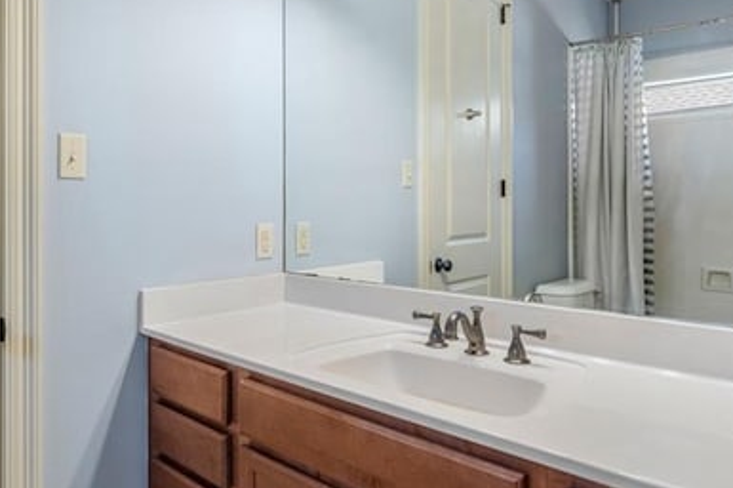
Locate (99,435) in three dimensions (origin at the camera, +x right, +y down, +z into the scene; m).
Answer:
(-0.69, 0.49, 1.39)

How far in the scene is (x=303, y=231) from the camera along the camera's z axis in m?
1.87

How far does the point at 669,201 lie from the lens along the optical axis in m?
1.34

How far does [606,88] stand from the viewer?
1375mm

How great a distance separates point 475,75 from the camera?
1.59 m

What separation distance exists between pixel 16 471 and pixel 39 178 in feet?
2.24

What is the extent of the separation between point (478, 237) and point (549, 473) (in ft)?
2.77

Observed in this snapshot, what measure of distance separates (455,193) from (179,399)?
3.04ft

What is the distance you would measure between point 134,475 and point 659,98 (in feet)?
5.11

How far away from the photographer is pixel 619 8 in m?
1.34

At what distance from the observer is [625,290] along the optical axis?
4.40 ft

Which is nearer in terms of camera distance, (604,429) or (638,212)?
(604,429)

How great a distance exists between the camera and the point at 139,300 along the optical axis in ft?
4.78

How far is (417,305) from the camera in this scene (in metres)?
1.59

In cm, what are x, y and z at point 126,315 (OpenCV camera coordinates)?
(-64, 19, 143)

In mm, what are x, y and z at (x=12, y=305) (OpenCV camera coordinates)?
(-812, 143, 1195)

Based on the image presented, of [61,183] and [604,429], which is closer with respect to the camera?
[604,429]

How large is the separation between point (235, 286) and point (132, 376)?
40cm

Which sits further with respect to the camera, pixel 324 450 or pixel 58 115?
pixel 58 115

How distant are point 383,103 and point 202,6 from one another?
0.62 metres

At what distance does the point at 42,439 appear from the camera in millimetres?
1263
